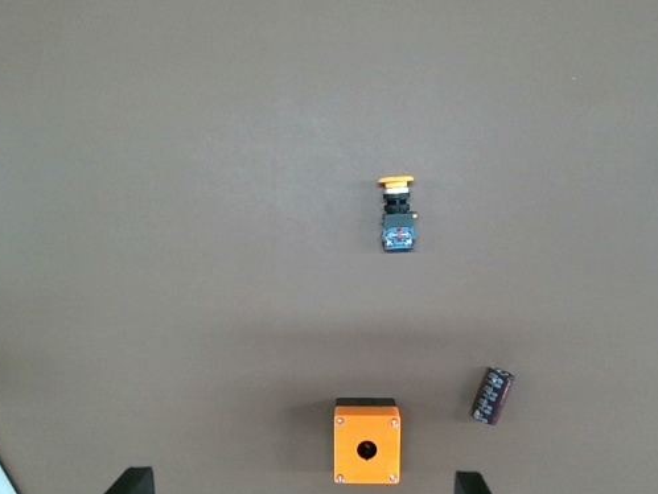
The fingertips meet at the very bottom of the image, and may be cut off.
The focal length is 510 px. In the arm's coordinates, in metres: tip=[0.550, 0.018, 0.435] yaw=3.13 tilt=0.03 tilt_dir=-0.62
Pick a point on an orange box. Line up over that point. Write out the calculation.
Orange box: pixel (367, 422)
Going straight down, the gripper lands at: (340, 312)
Error right in the picture ≈ 0.029 m
Error up in the picture ≈ -0.112 m
Picture right, in the arm's axes = (cos(yaw), sin(yaw)) = (cos(3.13), sin(3.13)) = (-1.000, 0.012)
Picture up, in the arm's axes = (-sin(yaw), cos(yaw)) = (-0.012, -1.000)
Move = error right × picture right + error up × picture up = 0.029 × (-1.000, 0.012) + (-0.112) × (-0.012, -1.000) = (-0.028, 0.112) m
Goal = tip + move = (0.550, 0.018) + (-0.028, 0.112) = (0.522, 0.130) m
Distance to move = √((-0.028)² + 0.112²) = 0.115 m
Lined up before the move (within 0.02 m)? 0.115 ≥ 0.02, so no
